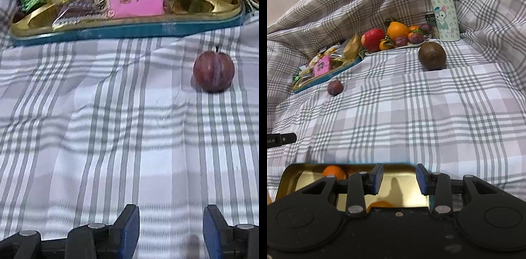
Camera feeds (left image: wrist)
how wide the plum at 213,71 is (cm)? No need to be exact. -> 4 cm
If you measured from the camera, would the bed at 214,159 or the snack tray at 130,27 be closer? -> The bed
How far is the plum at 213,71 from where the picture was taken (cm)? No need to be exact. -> 28 cm
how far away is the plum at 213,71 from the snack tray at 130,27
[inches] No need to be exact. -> 5 in
